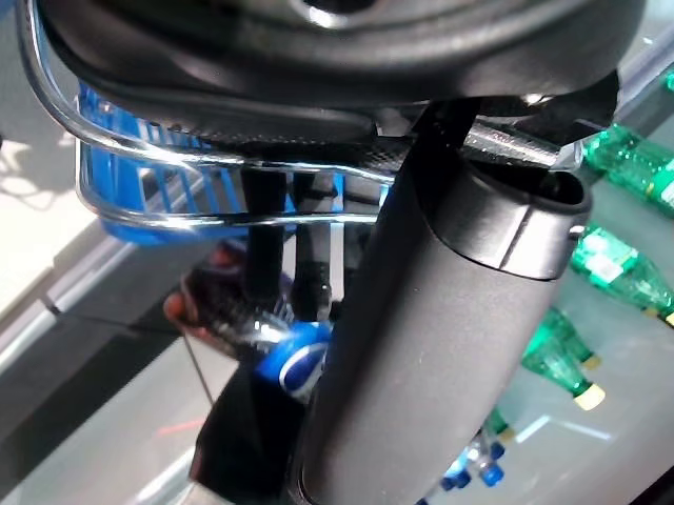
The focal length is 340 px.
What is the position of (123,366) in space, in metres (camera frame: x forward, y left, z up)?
(0.841, 0.560, -0.294)

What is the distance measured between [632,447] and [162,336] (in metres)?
0.971

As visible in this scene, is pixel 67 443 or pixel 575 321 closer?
pixel 575 321

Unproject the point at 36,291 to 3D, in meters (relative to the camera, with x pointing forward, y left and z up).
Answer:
(0.692, 0.646, -0.088)

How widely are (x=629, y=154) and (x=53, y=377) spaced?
114.4cm

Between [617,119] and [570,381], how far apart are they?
13.94 inches

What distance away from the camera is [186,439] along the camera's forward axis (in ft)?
2.472

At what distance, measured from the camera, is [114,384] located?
865mm

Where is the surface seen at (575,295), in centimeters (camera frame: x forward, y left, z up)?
(62.0, -41.9, -8.5)

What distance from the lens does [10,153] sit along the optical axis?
20.93 inches

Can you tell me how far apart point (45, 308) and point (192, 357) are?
311 mm

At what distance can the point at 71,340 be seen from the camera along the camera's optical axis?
69.9 cm

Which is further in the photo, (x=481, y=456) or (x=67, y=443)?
(x=67, y=443)

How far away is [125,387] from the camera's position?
872 millimetres

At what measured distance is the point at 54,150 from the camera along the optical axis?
563 millimetres

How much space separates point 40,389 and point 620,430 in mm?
1137

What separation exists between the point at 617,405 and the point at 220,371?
30.53 inches

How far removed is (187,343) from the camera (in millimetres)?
851

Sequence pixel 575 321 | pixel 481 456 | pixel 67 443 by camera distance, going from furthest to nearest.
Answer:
pixel 67 443, pixel 575 321, pixel 481 456

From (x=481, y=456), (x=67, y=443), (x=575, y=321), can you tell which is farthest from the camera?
(x=67, y=443)

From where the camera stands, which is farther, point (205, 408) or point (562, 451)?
point (205, 408)

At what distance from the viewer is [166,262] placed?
27.64 inches

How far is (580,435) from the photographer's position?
0.554 metres
